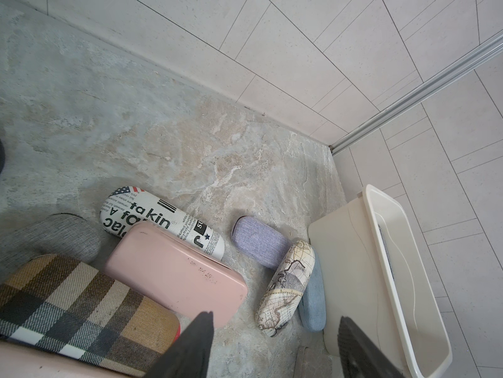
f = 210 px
Input: Find the plaid case located at column 61, row 307 in the image. Is the pink case located at column 180, row 277 to the right or left of it?
1: left
2: right
Output: 2
Input: With respect to the camera, is the pink case located at column 180, row 277 moved farther or closer when it's brought to the plaid case located at column 61, row 307?
1: farther
2: closer
Output: 2
